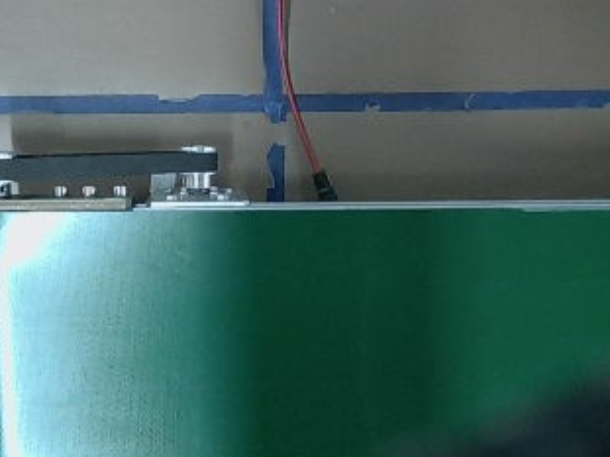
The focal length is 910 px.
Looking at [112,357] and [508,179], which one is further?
[508,179]

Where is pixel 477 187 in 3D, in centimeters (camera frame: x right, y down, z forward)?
(9.3, -2.3, 51.3)

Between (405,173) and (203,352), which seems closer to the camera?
(203,352)

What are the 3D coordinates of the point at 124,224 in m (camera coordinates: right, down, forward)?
(-0.085, -0.002, 0.424)

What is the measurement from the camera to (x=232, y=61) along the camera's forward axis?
0.488 m

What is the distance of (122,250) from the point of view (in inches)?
16.76

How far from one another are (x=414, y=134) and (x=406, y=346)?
0.402 ft

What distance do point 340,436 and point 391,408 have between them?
0.092 ft

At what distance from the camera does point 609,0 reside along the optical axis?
506 mm

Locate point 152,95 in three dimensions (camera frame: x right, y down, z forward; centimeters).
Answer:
(-8.3, -7.2, 48.6)

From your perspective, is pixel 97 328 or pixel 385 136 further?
pixel 385 136

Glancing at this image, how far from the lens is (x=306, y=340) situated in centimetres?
44.2

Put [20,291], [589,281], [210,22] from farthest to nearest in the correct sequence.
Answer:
1. [210,22]
2. [589,281]
3. [20,291]

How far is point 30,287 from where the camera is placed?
16.66 inches

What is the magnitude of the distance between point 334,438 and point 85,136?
20.6 centimetres

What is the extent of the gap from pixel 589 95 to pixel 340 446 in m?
0.231

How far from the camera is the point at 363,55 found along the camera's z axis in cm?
49.6

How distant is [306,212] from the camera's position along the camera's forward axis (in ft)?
1.418

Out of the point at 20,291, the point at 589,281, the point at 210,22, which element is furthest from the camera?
the point at 210,22

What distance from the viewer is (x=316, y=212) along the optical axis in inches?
17.04

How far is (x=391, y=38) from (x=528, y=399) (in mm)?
198

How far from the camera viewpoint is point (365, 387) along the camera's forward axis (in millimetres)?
448

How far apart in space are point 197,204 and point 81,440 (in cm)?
12.9
